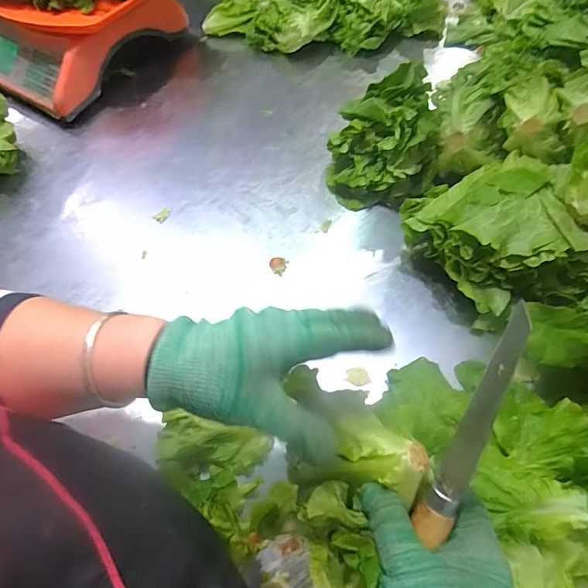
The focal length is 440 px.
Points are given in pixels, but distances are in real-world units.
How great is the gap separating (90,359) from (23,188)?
0.51 metres

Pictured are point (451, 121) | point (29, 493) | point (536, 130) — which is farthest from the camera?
point (451, 121)

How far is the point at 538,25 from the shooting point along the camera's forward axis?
0.63 metres

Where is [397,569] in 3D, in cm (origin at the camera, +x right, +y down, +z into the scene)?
(5.5, 14.5, 23.5)

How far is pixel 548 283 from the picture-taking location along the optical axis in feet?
1.47

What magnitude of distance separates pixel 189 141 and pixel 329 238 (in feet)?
0.95

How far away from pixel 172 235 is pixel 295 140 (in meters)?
0.24

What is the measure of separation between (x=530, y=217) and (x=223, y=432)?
0.37 m

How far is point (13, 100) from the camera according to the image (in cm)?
70.8

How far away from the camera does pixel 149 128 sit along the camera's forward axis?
708mm

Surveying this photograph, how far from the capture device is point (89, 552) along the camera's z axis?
7.61 inches

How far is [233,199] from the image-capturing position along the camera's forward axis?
0.61m

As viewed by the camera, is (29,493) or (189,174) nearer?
(29,493)

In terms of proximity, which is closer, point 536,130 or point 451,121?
point 536,130

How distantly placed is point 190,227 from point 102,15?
1.178 feet

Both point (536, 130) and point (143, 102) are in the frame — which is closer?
point (536, 130)

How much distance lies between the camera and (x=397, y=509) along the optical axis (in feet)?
0.83

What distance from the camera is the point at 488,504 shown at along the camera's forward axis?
1.161ft

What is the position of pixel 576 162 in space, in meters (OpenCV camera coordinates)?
(0.266, -0.124, 0.409)

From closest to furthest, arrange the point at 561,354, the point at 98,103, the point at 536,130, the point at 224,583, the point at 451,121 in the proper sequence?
the point at 224,583
the point at 561,354
the point at 536,130
the point at 451,121
the point at 98,103

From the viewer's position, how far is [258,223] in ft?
1.91

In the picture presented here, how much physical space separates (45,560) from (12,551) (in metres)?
0.01

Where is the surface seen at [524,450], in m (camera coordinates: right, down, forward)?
(0.201, 0.136, 0.384)
